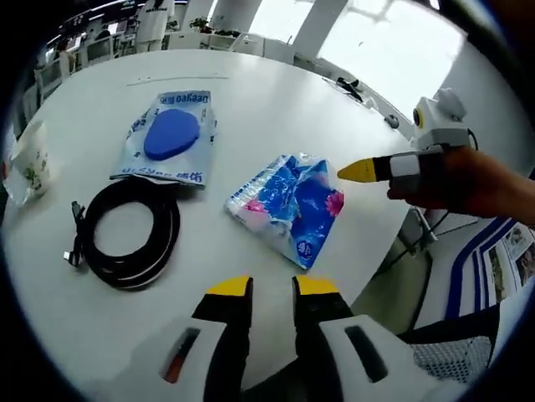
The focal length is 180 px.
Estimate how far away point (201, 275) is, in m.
0.128
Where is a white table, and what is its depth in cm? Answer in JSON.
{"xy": [276, 91], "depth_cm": 44.7}
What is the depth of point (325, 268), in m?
0.174
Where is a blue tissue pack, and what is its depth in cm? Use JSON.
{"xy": [288, 209], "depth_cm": 15.7}
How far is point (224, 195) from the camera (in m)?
0.183
